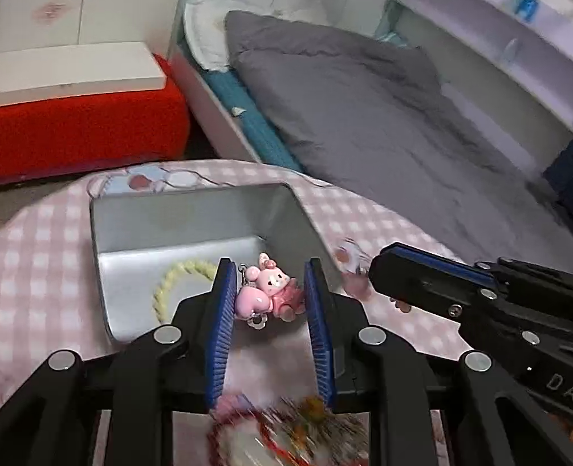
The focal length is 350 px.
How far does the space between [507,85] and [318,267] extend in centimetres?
166.4

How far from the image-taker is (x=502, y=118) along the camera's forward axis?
1.351m

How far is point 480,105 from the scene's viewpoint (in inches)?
56.03

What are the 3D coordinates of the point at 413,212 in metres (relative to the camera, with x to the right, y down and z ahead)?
(0.293, -0.042, 0.780)

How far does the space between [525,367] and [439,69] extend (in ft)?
6.068

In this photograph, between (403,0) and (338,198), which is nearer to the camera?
(338,198)

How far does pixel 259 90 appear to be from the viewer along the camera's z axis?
3.167 ft

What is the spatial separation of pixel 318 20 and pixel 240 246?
1464 mm

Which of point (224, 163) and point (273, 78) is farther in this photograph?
point (273, 78)

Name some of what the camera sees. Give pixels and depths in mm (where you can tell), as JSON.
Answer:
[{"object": "pink bunny keychain", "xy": [268, 295], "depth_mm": 128}, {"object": "silver tin tray", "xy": [183, 222], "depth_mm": 244}, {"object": "grey duvet", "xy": [382, 114], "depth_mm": 1041}, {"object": "yellow twisted bracelet", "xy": [177, 282]}]

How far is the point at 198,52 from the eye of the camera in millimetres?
1044

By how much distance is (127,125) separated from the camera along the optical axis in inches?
39.51

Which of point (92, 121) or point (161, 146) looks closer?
point (92, 121)

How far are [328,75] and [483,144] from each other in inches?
26.68

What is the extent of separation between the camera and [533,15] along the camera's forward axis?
1.035m

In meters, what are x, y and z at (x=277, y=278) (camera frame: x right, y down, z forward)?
(-0.003, 0.017, 0.132)

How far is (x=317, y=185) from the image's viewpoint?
382 mm

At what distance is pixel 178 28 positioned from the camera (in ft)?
3.639
